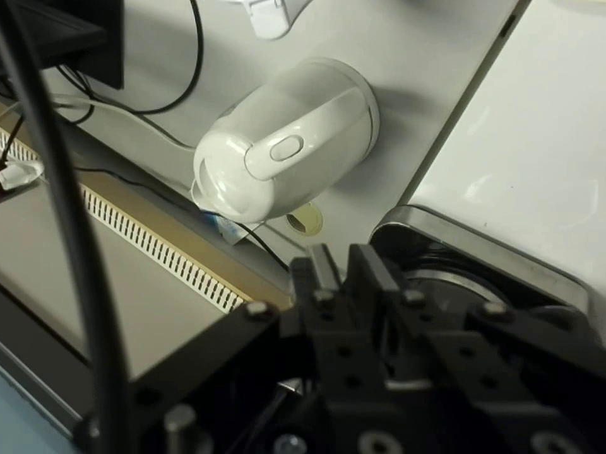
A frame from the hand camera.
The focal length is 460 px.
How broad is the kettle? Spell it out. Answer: Thirteen centimetres.
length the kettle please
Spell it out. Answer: Twenty-six centimetres.
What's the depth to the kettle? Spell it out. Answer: Forty-three centimetres.
